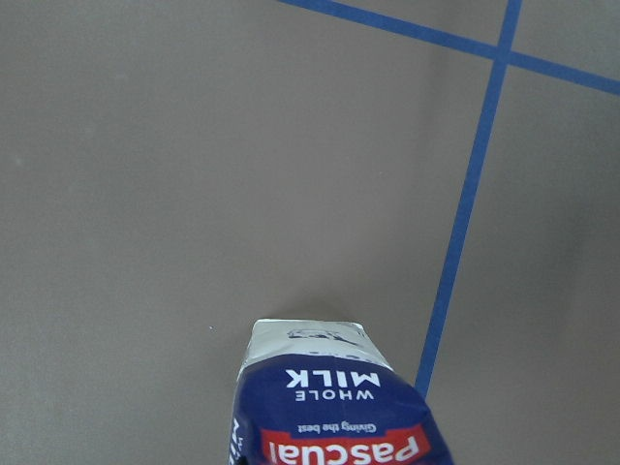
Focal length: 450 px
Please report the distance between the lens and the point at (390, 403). 16.1cm
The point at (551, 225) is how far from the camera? 32.0cm
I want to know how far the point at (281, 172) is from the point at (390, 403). 18.6cm
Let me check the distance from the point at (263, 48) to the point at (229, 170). 8.7cm
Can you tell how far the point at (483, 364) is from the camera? 31.6cm
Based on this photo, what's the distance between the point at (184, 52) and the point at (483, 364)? 29.8cm
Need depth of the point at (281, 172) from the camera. 30.8cm
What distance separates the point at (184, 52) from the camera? 30.3cm
